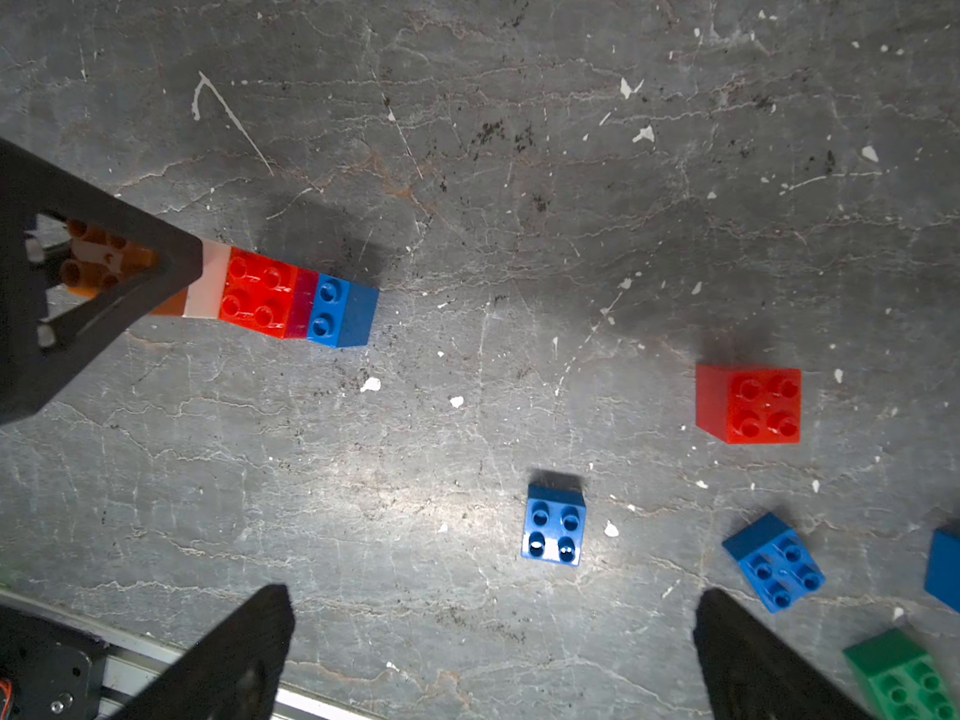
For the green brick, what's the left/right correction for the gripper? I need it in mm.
Right: 201 mm.

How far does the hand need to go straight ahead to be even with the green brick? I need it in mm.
66 mm.

